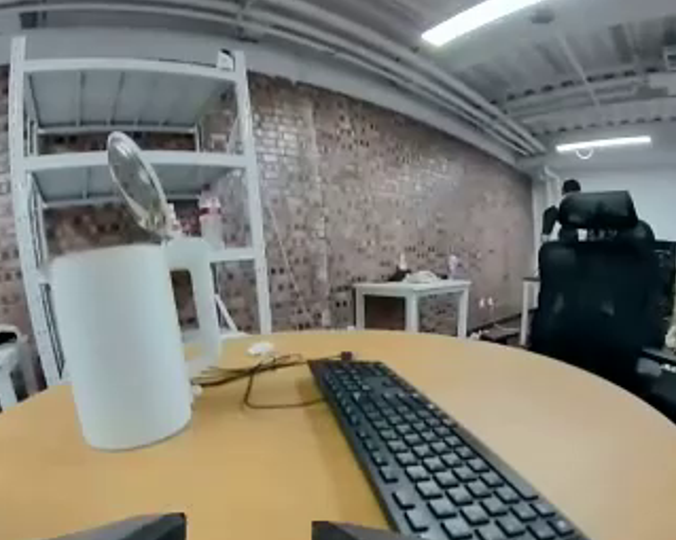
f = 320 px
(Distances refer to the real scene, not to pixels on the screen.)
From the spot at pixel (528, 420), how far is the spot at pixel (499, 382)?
5.0 inches
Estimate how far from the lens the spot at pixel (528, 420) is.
12.9 inches
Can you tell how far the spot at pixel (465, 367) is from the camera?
20.8 inches
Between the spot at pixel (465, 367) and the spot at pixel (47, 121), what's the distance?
79.3 inches
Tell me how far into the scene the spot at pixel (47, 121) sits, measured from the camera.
47.9 inches
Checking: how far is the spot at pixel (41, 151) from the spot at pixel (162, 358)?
71.7 inches
